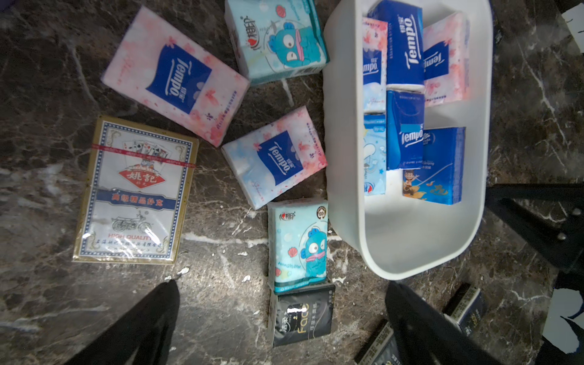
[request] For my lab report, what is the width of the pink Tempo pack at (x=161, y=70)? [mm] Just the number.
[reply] 48
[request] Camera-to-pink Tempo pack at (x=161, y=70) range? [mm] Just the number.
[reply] 127
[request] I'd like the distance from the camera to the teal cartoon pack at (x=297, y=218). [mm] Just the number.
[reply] 171
